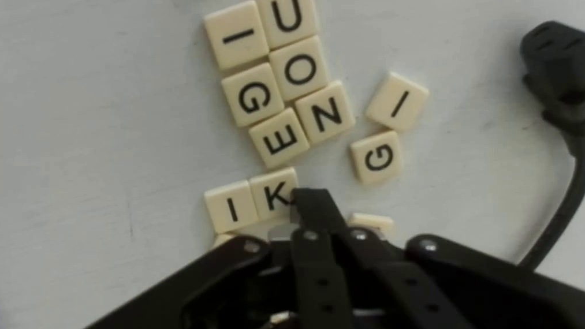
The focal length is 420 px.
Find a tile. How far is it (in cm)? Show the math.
Location: (233, 25)
Edge pixels: (228, 8), (246, 62)
Size in the image = √((246 - 228)² + (62 - 8)²) = 57 px
Actual size ≈ 1.9 cm
Distance = focal length · actual size / size in the image = 420 · 1.9 / 57 = 14.0 cm
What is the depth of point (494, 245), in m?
0.206
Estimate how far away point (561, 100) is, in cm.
15.5
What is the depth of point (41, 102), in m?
0.147
